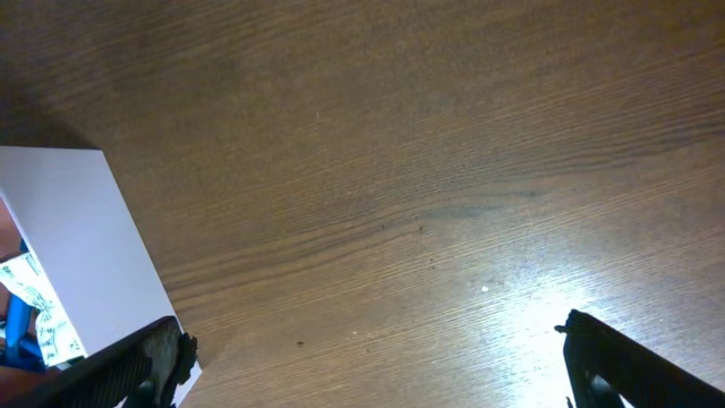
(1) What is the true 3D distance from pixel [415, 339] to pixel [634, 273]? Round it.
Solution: 19 centimetres.
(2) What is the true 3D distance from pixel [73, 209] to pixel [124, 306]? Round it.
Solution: 7 centimetres.
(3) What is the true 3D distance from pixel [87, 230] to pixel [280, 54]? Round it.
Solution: 18 centimetres.
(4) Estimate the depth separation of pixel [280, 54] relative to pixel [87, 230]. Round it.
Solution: 4 centimetres.
